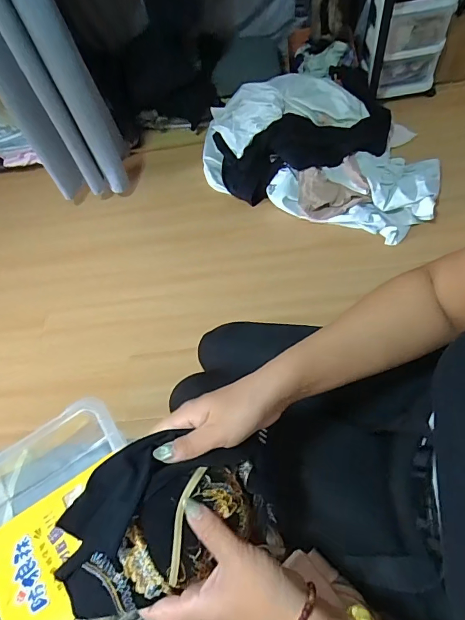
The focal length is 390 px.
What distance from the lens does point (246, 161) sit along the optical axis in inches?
53.35

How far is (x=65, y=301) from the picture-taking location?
4.319ft

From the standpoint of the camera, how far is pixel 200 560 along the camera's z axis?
34.0cm

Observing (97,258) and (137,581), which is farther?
(97,258)

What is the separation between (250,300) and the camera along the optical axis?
1.218m

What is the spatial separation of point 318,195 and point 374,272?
29.4 centimetres

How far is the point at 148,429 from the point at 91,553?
2.495 feet

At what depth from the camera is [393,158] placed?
1.303m

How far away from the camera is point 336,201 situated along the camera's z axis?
123.3 cm

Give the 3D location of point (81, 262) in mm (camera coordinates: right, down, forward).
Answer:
(-534, -167, 1388)

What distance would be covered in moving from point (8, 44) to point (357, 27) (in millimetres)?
1074

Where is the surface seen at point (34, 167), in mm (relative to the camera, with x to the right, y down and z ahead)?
(-820, -591, 1627)

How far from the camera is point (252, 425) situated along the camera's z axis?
36.0 cm

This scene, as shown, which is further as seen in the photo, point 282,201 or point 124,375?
point 282,201

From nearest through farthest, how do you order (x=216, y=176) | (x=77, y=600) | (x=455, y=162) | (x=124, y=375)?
(x=77, y=600) < (x=124, y=375) < (x=455, y=162) < (x=216, y=176)

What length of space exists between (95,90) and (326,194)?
85.5 cm

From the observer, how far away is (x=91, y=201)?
149.4 centimetres

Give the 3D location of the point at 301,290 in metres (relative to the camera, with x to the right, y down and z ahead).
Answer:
(0.214, -0.059, 1.217)

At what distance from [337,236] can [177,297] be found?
0.552 meters

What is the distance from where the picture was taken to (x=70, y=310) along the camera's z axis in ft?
4.248

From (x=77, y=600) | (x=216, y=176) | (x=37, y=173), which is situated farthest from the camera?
(x=37, y=173)

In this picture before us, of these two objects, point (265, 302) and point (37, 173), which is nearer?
point (265, 302)

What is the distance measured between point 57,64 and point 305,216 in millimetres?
872
